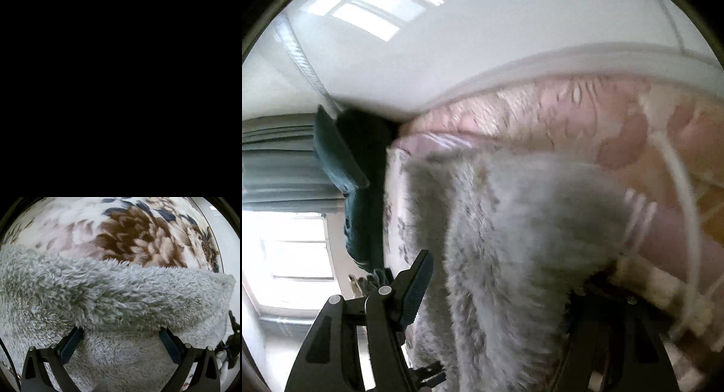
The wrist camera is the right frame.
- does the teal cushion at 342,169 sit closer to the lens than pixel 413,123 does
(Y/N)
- N
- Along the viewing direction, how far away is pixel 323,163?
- ~61.6 cm
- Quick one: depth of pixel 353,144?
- ~61.8 cm
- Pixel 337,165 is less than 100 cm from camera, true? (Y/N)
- Y
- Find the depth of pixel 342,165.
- ~62.1 cm
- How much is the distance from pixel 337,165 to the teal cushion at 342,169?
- ~2.7 cm
